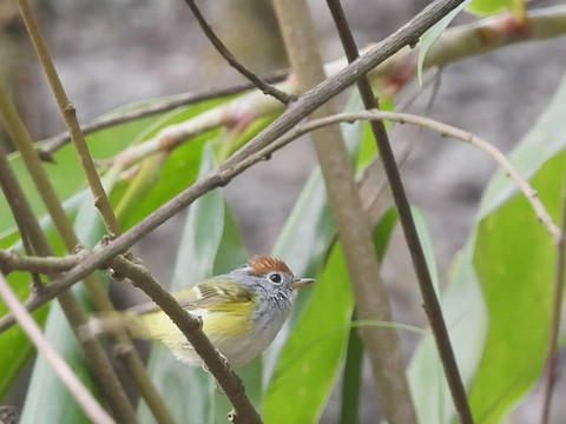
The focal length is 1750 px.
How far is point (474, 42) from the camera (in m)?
0.752
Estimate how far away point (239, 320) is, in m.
0.692
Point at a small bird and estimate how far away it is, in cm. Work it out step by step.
Location: (219, 311)
Opposite edges: (85, 337), (314, 280)
Apparent span = sqrt((314 - 85)^2 + (337 - 280)^2) = 236 px
True span: about 9.3 cm
Distance = focal length * true span / apparent span = 1750 * 9.3 / 236 = 69.0 cm
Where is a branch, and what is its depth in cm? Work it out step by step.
Location: (152, 111)
Opposite edges: (39, 151), (287, 71)
Apparent span = sqrt((287 - 39)^2 + (151 - 71)^2) = 261 px
True span: about 11.3 cm
Distance = focal length * true span / apparent span = 1750 * 11.3 / 261 = 75.8 cm
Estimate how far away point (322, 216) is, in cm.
75.4
